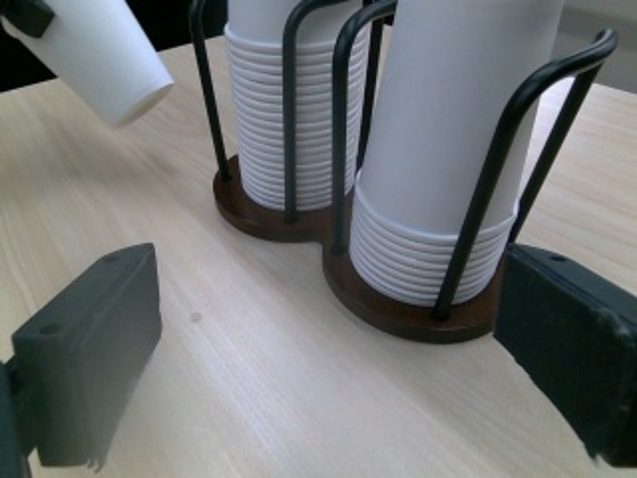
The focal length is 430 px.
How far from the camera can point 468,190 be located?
17.1 cm

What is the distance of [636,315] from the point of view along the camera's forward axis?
0.234 ft

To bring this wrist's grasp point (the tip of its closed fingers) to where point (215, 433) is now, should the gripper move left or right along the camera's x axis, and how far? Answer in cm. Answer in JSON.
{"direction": "left", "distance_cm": 4.4}

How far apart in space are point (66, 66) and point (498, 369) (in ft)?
0.973

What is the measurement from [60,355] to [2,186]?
324 millimetres

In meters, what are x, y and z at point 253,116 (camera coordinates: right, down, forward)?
(-0.035, -0.066, 0.231)

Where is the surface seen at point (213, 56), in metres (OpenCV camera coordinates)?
(-0.126, -0.219, 0.511)

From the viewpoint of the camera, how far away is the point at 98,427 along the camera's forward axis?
0.066 m

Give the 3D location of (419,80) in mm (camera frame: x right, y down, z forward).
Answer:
(35, -56, 155)

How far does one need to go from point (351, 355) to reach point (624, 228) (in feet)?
0.647

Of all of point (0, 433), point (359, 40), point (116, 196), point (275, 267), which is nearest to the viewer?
point (0, 433)

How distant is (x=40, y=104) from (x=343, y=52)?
382 millimetres

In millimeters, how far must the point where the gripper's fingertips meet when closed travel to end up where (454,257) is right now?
86

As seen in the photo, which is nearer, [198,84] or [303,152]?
[303,152]

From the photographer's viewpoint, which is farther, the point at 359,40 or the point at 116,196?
the point at 116,196

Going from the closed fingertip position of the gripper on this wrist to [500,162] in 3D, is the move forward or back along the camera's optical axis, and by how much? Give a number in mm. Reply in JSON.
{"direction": "forward", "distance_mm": 35}

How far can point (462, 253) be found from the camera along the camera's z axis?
0.177 m

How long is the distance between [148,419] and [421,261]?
0.135 meters

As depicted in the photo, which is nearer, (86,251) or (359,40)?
(359,40)

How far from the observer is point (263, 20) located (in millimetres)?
197

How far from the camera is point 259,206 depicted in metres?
0.271

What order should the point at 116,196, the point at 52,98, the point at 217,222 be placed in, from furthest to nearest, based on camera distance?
the point at 52,98 → the point at 116,196 → the point at 217,222

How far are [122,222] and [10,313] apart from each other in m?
0.085

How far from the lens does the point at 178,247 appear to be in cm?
25.9

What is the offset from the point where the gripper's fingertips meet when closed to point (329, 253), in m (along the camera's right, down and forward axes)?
(0.004, 0.002, 0.126)

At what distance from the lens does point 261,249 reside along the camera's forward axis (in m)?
0.258

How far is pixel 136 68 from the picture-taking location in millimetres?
267
